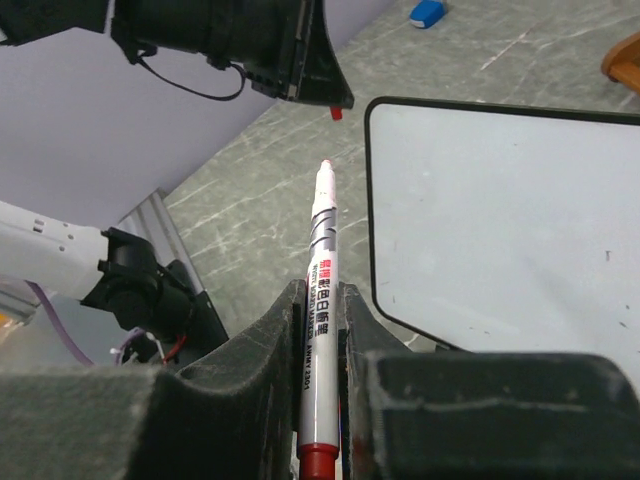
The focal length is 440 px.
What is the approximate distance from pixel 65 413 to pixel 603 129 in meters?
0.276

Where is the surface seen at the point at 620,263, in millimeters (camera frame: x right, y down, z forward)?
(182, 14, 252)

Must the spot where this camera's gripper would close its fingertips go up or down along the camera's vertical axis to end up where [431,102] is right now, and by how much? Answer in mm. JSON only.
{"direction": "up", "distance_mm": 116}

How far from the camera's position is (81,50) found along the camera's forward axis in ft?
2.015

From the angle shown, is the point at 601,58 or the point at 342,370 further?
the point at 601,58

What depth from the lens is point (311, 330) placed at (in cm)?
12.6

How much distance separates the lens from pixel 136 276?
0.467 meters

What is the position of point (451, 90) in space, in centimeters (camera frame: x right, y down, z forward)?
(18.1, -20.5, 58.4)

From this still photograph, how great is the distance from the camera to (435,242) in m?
0.348

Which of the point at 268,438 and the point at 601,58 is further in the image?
the point at 601,58

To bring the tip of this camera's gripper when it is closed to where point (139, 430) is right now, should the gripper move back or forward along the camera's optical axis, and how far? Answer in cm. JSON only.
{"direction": "back", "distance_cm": 11.1}

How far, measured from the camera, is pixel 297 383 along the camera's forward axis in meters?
0.112

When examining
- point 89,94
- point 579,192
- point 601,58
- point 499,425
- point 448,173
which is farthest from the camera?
point 89,94

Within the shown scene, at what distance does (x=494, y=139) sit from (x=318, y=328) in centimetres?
21.2

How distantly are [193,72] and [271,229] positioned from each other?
0.303 meters

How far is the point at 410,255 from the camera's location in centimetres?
37.3

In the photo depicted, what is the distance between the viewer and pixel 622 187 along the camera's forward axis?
0.236 metres

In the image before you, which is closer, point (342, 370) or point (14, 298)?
point (342, 370)

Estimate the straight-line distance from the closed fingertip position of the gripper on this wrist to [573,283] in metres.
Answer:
0.210

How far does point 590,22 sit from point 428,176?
16.03 inches

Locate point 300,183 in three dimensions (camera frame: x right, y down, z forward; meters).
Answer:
(-0.027, -0.081, 0.626)

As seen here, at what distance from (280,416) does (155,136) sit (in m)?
0.724

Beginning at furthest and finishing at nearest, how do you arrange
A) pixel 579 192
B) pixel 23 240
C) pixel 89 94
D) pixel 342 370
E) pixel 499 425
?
1. pixel 89 94
2. pixel 23 240
3. pixel 579 192
4. pixel 342 370
5. pixel 499 425

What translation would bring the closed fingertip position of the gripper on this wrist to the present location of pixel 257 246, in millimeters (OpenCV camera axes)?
(-86, -9, 447)

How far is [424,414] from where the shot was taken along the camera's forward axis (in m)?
0.032

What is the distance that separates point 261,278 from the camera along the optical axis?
22.15 inches

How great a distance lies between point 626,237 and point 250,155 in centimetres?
57.6
